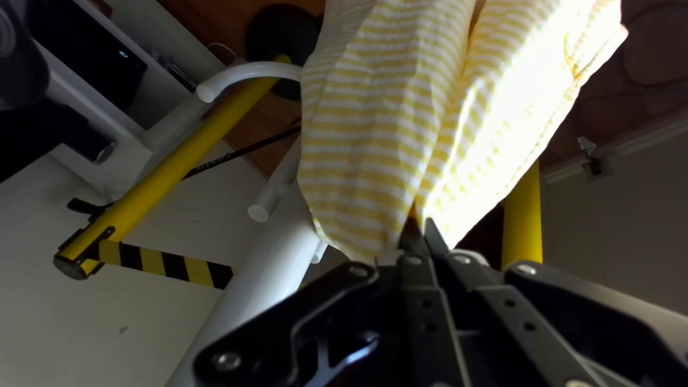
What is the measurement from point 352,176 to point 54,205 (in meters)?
1.498

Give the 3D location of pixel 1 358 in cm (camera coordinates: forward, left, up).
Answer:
(110.2, 96.3, -45.3)

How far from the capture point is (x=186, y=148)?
1031mm

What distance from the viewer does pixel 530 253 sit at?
65.2cm

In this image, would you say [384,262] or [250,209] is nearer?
[384,262]

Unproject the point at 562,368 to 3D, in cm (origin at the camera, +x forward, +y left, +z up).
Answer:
(7.3, -4.0, -3.2)

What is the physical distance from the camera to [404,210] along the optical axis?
159mm

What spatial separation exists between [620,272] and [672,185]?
0.970 ft

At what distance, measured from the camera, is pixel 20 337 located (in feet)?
3.752

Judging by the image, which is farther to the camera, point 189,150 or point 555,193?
point 555,193

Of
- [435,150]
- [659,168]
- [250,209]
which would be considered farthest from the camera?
[659,168]

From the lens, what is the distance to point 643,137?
1.235m

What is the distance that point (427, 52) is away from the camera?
17.5 cm

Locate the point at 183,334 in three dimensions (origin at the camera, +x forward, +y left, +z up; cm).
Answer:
(143.8, 59.7, -50.5)

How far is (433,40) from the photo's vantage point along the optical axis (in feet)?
0.583

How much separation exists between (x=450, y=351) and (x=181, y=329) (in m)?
1.566

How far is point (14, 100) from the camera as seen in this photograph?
0.135 metres

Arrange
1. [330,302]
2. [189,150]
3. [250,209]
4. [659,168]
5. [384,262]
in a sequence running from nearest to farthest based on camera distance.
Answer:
1. [330,302]
2. [384,262]
3. [250,209]
4. [189,150]
5. [659,168]

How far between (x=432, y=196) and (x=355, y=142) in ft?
0.134

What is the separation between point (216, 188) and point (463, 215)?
1666 mm

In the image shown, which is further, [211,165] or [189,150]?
[211,165]

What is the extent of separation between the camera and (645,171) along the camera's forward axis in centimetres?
116.9

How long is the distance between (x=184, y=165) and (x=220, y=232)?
2.293 feet
